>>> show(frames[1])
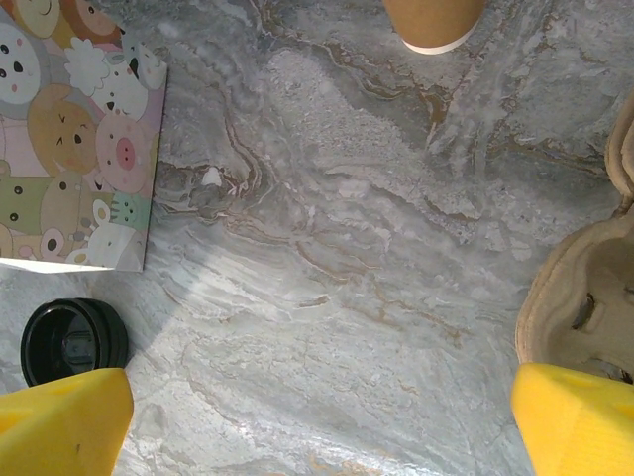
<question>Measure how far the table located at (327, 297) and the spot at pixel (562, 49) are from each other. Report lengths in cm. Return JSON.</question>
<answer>{"answer_cm": 24.0}</answer>
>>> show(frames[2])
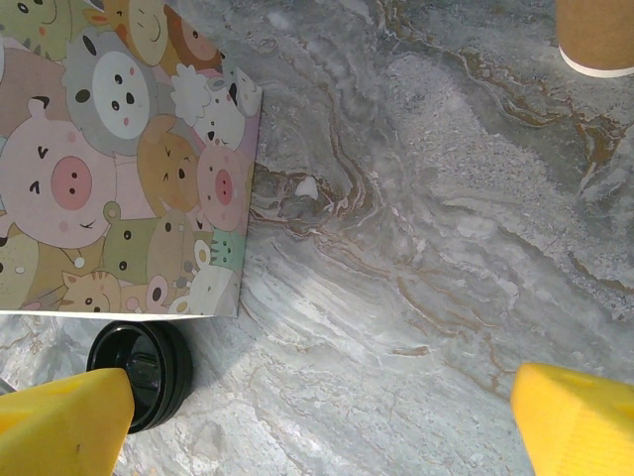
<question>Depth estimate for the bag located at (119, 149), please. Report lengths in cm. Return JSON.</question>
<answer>{"answer_cm": 21.8}</answer>
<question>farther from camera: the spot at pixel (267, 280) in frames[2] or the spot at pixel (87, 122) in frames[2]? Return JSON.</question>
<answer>{"answer": "spot at pixel (267, 280) in frames[2]"}</answer>
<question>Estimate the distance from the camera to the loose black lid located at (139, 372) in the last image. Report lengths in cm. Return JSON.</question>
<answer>{"answer_cm": 32.7}</answer>
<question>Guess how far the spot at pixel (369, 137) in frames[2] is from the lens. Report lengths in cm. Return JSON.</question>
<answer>{"answer_cm": 30.2}</answer>
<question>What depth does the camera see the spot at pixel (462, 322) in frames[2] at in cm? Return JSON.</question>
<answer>{"answer_cm": 24.6}</answer>
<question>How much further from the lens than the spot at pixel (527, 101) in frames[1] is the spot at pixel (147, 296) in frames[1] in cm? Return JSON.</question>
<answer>{"answer_cm": 8.9}</answer>
